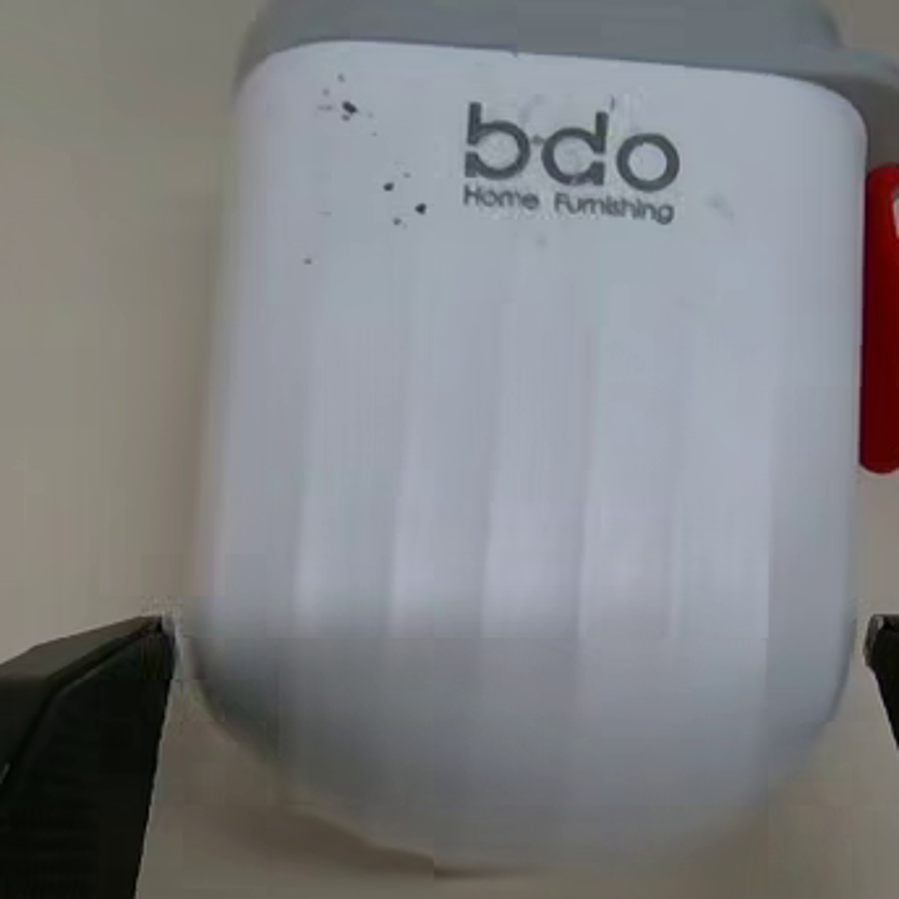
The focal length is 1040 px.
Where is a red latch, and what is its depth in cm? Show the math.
Pixel: (892, 322)
Edges: (896, 165), (896, 471)
Span in pixels = 471 - 165 = 306 px
True span ≈ 3.1 cm
Depth = focal length × true span / span in pixels = 1040 × 3.1 / 306 = 10.5 cm
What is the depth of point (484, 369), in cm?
8.8
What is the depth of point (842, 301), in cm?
9.5
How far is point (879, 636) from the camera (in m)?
0.103
